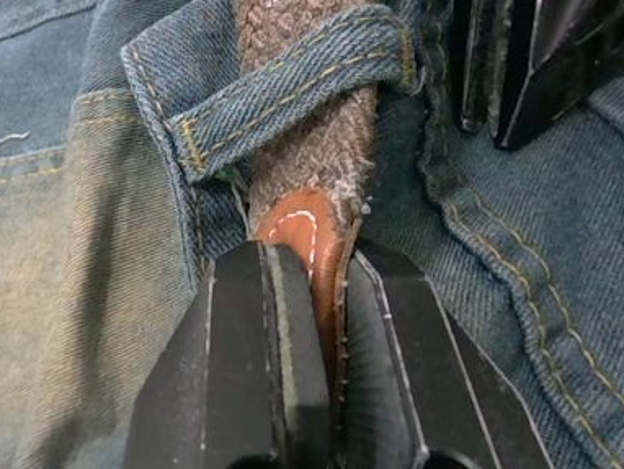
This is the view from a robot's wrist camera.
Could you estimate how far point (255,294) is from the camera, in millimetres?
About 71 millimetres.

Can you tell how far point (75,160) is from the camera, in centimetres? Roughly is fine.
About 14 centimetres.

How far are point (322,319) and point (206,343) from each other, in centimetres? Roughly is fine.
About 2 centimetres.

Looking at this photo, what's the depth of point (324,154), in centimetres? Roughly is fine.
About 9 centimetres.

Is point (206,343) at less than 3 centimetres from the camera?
No.

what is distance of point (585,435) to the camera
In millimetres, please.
About 91 millimetres.

